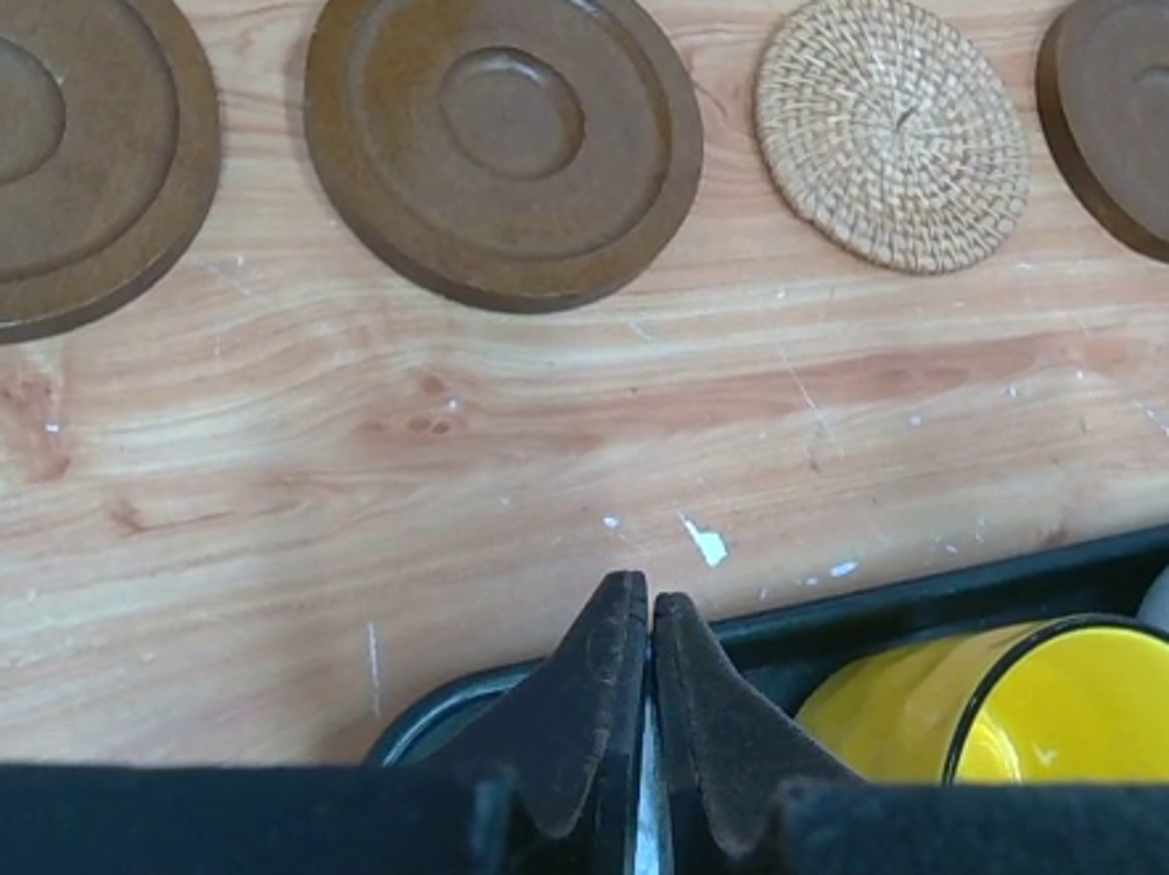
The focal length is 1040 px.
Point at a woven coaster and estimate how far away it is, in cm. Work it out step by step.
Location: (889, 133)
Edge pixels: (767, 50), (1016, 216)
Size in the image = √((1016 - 767)² + (216 - 50)²) = 299 px
Real size ≈ 9.7 cm
Depth = focal length · real size / size in the image = 1040 · 9.7 / 299 = 33.7 cm
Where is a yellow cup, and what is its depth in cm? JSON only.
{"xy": [1077, 696], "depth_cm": 24.4}
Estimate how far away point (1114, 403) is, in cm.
34.3
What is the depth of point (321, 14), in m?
0.269
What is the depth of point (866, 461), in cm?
30.6
